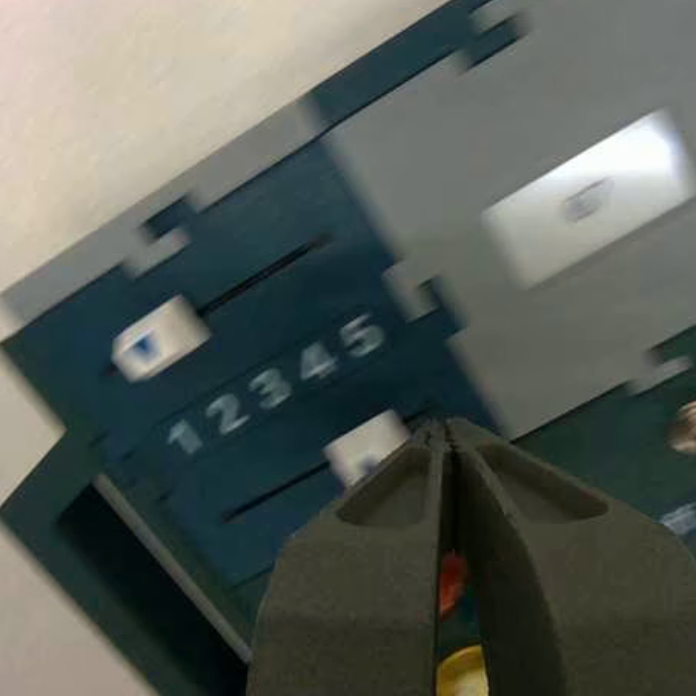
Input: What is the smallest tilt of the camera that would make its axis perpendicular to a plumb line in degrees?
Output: 70
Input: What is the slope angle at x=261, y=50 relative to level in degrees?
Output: 0
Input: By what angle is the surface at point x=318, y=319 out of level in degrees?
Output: 1
